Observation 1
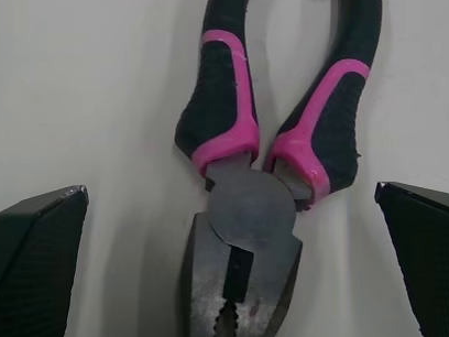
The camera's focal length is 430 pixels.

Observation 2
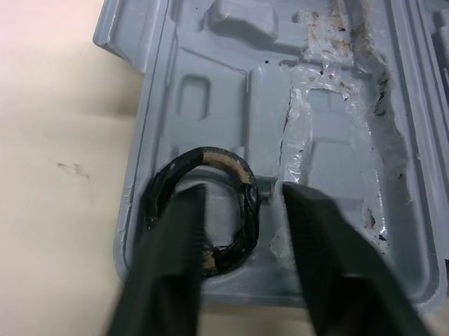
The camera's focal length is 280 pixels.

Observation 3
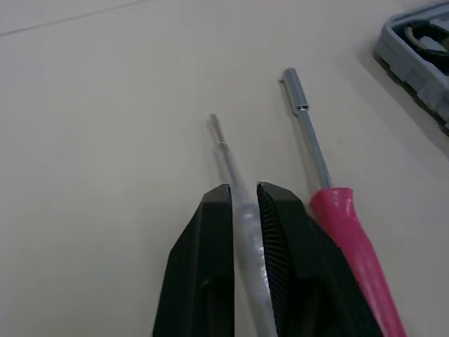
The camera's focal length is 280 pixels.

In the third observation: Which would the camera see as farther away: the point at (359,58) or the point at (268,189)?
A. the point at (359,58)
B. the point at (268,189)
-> A. the point at (359,58)
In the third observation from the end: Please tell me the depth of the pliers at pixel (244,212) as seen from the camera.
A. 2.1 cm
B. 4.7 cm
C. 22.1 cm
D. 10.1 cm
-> D. 10.1 cm
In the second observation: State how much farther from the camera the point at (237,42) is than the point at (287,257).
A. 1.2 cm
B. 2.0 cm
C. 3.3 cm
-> C. 3.3 cm
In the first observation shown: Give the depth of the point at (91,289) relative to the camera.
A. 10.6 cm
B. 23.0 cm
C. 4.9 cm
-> A. 10.6 cm
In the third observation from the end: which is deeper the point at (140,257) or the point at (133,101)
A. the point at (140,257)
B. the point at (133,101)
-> B. the point at (133,101)
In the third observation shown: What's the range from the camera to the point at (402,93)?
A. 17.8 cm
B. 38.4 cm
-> A. 17.8 cm
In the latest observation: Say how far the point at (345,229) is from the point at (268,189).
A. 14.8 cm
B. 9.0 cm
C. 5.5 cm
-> C. 5.5 cm
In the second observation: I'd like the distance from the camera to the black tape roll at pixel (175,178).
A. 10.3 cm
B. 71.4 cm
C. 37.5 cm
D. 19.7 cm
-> A. 10.3 cm
